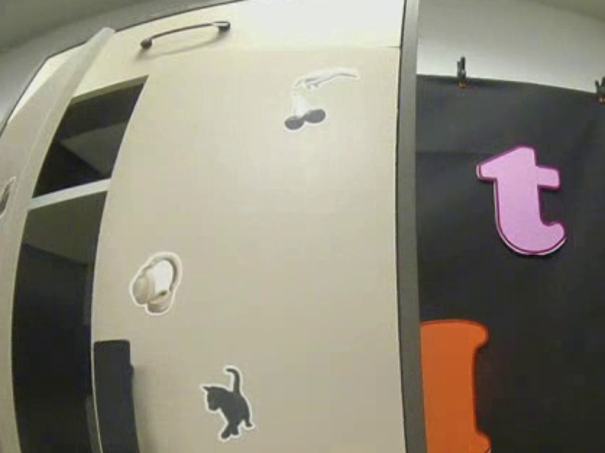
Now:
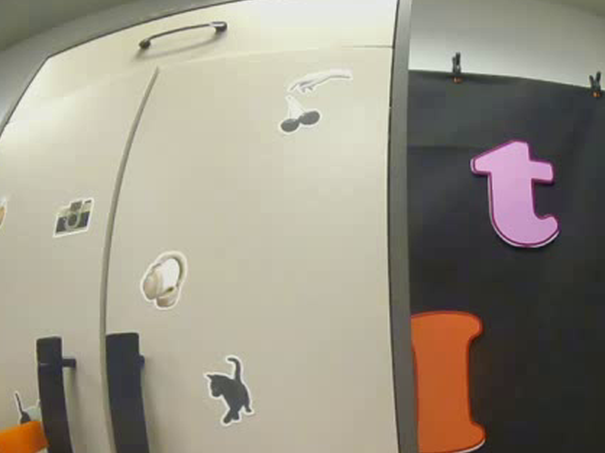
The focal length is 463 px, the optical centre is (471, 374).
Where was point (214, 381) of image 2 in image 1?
[212, 393]
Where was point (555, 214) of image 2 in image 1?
[561, 221]
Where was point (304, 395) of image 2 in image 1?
[307, 407]
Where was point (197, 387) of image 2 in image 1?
[193, 399]
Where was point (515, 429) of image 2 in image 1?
[521, 439]
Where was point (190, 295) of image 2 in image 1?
[184, 301]
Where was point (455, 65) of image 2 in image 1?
[460, 70]
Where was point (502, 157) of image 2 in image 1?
[509, 162]
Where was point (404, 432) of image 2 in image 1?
[411, 442]
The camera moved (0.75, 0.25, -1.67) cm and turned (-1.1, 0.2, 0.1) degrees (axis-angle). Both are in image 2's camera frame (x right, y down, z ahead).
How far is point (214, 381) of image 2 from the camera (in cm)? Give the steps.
Match in image 1: (212, 393)
Lens distortion: too large to triangulate
Depth by eye ≈ 33.8 cm
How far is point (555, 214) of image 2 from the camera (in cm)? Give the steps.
Match in image 1: (561, 221)
Lens distortion: too large to triangulate
Depth by eye ≈ 104.0 cm
